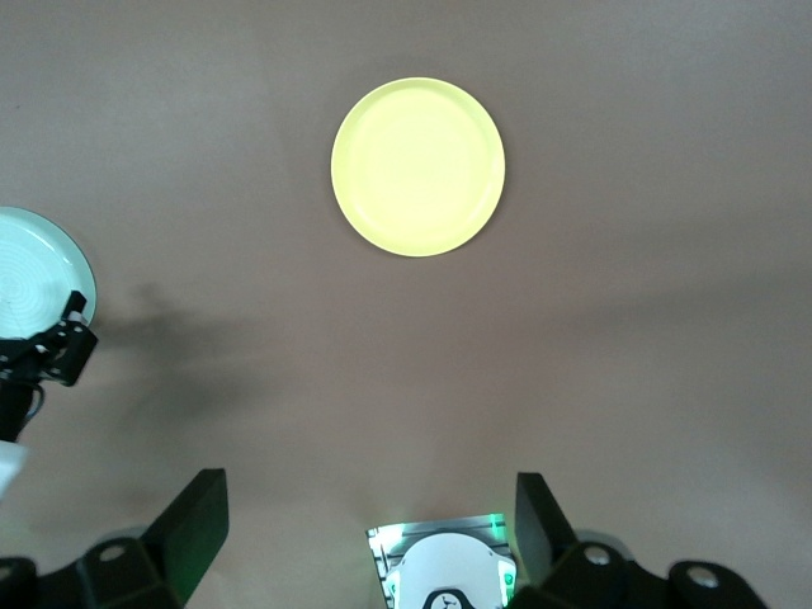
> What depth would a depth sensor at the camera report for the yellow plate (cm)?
53.4 centimetres
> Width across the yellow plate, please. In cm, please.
18.6 centimetres
